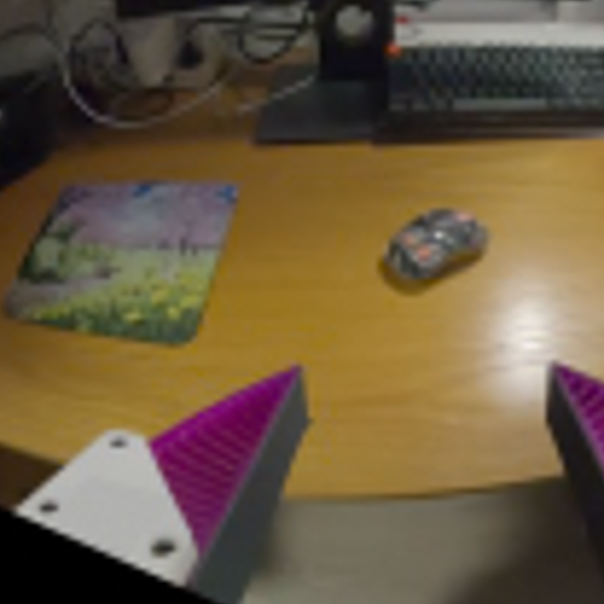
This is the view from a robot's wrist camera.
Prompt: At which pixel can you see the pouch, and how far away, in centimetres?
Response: I'd need a view that shows the pouch, and this one doesn't.

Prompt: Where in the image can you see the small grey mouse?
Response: (x=438, y=246)

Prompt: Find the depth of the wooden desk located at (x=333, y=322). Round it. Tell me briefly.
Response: Looks like 45 centimeters.

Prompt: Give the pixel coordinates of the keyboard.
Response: (x=502, y=90)

